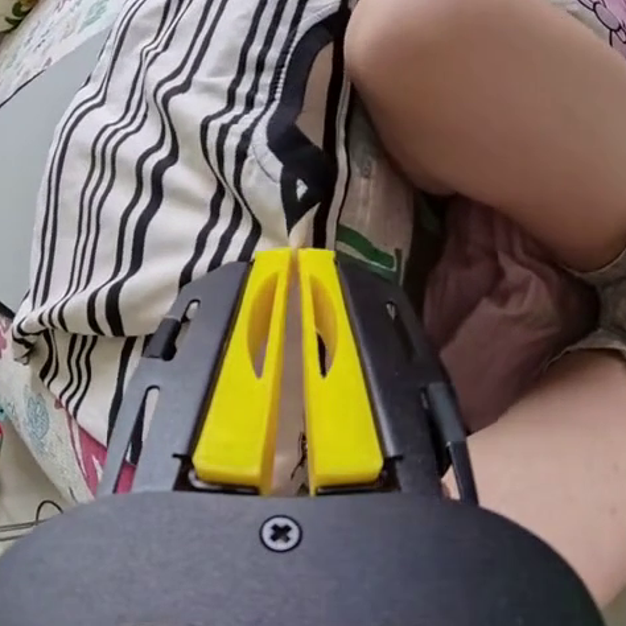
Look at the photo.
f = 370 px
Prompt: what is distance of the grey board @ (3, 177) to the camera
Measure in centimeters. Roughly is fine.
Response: Approximately 48 centimeters

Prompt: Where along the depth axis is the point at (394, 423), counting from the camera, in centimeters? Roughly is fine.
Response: Approximately 7 centimeters

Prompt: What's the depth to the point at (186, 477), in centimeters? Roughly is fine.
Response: Approximately 7 centimeters

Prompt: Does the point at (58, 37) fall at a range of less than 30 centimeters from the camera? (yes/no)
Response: No

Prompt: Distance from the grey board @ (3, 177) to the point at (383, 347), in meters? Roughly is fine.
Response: Approximately 0.73 meters

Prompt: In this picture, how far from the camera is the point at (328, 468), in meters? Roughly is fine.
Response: Approximately 0.07 meters

